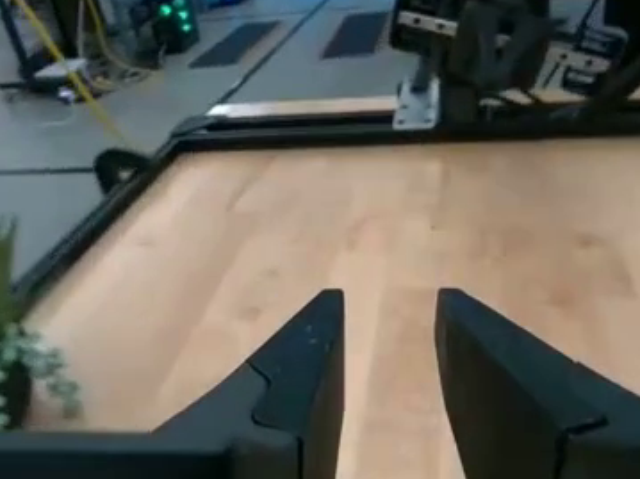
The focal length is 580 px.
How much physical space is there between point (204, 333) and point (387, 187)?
0.261 meters

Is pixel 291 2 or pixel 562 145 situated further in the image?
pixel 291 2

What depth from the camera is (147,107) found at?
341.7 centimetres

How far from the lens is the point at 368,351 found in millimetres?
404

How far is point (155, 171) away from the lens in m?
0.699

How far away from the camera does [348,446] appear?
34.1 cm

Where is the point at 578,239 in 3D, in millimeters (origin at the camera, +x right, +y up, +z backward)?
(221, 0, -484)

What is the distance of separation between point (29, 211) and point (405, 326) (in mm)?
2553

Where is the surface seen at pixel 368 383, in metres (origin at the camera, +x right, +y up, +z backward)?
(0.032, -0.095, -0.380)

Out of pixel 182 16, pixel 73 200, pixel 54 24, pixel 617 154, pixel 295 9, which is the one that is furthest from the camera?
pixel 295 9

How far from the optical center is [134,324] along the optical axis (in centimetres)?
46.6

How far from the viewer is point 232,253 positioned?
53.7 cm

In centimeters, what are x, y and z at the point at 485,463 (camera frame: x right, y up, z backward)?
(2.4, -3.2, -8.2)

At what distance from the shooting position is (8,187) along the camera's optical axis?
9.330 ft

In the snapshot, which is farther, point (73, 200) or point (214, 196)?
point (73, 200)

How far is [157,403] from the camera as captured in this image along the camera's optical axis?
0.391 m

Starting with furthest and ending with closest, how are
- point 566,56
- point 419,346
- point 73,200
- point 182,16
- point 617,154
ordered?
point 182,16 > point 73,200 > point 617,154 > point 566,56 > point 419,346

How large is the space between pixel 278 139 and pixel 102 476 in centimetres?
70.3

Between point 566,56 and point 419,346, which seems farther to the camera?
point 566,56

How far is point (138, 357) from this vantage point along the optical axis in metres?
0.434

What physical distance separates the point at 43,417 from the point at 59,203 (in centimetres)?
243.7

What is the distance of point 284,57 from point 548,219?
3.686 m
